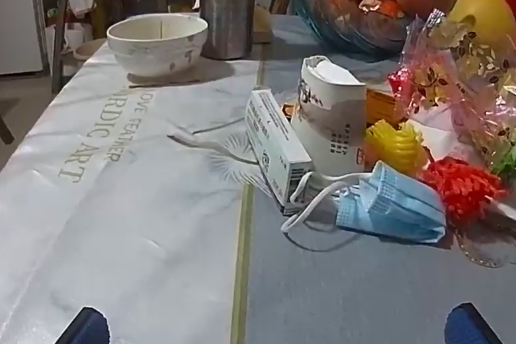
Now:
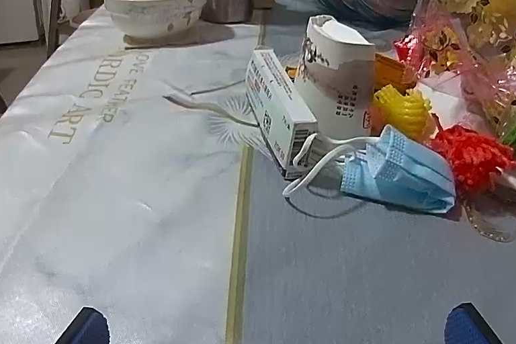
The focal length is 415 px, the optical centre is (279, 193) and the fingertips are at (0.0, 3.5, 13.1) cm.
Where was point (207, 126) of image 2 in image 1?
[209, 164]
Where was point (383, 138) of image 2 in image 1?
[375, 173]
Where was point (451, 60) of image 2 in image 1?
[439, 95]
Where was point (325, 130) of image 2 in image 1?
[320, 167]
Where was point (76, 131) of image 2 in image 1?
[85, 170]
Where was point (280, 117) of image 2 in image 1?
[277, 157]
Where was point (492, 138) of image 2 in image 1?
[481, 168]
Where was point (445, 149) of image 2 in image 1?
[436, 181]
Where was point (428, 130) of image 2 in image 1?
[420, 162]
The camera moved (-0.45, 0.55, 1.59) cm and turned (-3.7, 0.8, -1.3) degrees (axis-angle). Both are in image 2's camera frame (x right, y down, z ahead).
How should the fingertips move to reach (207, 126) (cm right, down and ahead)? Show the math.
Same point in image 1: (209, 164)
Lens distortion: small
With the camera's turn undone = (209, 164) rotated by (3.7, -0.8, 1.3) degrees = (204, 135)
Parallax in y = 135 - 126 = 9 px, too small to triangulate
Depth by eye: about 30.3 cm
Right of the camera = (x - centre x) * depth / focal length = (207 - 279) * 30.3 / 415 = -5.3 cm
Down from the camera = (y - centre y) * depth / focal length = (126 - 193) * 30.3 / 415 = -4.9 cm
Offset = (right, down, depth) - fingertips = (-5.3, -4.9, 30.3) - (0.0, 3.5, 13.1) = (-5.3, -8.4, 17.2) cm
Between the fingers? no
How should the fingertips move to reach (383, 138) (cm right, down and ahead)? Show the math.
Same point in image 1: (375, 173)
Lens distortion: too large to triangulate
Depth by eye: about 25.0 cm
Right of the camera: about 6.5 cm
Down from the camera: about -3.4 cm
Offset = (right, down, depth) - fingertips = (6.5, -3.4, 25.0) - (0.0, 3.5, 13.1) = (6.5, -6.9, 11.9) cm
Between the fingers? no
